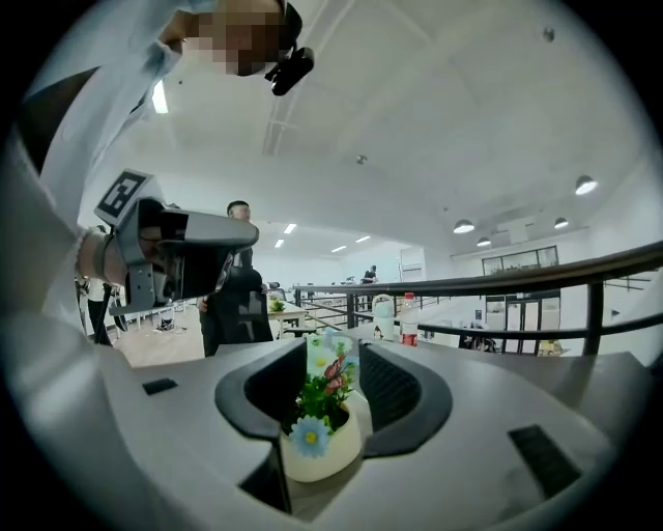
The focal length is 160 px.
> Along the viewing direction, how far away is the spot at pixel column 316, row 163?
~2.88 meters
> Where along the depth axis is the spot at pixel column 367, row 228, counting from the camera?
~3.53 meters
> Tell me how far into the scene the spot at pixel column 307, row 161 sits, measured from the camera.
~2.79 meters
